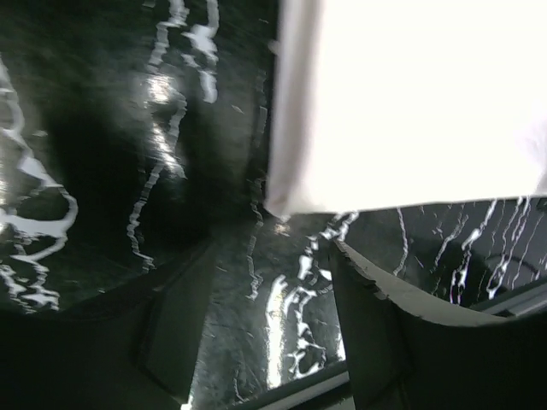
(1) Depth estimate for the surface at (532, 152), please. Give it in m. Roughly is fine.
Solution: 0.24
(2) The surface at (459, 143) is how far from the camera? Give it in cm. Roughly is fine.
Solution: 19
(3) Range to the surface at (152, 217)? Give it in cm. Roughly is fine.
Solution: 14
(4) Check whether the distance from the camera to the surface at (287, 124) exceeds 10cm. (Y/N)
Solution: Y
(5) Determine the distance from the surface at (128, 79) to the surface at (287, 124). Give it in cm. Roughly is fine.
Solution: 6
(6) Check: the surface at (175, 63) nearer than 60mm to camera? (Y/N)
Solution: N
